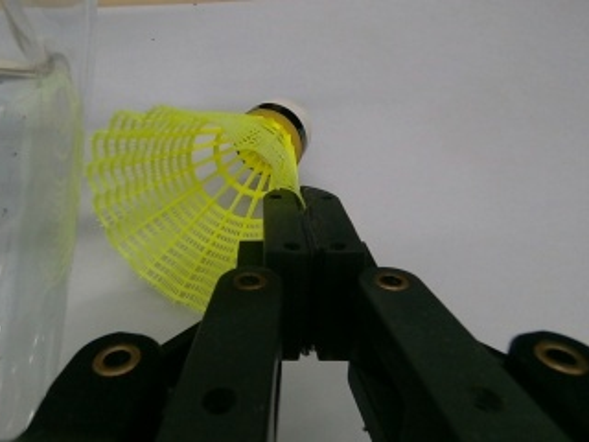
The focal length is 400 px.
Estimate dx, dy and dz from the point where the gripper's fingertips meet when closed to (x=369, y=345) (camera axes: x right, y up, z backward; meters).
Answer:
(0.010, -0.021, 0.038)

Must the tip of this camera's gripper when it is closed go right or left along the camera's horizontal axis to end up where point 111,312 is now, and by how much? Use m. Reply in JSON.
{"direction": "left", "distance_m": 0.061}

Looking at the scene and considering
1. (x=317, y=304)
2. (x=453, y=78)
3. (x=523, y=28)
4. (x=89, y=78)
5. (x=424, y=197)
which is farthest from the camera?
(x=523, y=28)

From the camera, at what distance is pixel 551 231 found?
175 mm

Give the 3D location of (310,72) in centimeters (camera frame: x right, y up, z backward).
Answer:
(0.9, 8.7, -23.4)

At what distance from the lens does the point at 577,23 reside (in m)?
0.342

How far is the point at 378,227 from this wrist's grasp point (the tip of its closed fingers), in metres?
0.059

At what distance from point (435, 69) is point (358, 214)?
0.146m

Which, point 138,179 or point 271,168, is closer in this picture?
point 138,179

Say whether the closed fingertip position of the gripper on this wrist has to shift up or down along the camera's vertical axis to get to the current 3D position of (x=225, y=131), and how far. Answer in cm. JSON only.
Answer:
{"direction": "up", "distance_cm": 3.3}

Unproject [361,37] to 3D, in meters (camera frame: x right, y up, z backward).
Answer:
(0.045, 0.124, -0.273)

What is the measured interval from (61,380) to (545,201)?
20.1 centimetres

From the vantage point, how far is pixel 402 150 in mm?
197

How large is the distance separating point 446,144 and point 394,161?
34 mm

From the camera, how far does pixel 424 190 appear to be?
18.0 cm

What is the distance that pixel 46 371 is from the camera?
108 mm

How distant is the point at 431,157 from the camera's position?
19.7 centimetres

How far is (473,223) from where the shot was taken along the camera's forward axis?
0.563ft

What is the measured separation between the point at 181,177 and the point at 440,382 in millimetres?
109

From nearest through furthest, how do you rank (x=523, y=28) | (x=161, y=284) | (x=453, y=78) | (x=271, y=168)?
(x=161, y=284), (x=271, y=168), (x=453, y=78), (x=523, y=28)

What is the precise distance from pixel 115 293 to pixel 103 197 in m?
0.031

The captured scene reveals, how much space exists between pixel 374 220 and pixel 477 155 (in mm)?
77

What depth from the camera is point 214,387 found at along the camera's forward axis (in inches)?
1.94

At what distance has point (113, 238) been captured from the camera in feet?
0.404

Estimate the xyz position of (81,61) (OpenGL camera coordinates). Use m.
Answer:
(-0.116, 0.087, -0.211)

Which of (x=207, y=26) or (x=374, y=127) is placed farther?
(x=207, y=26)
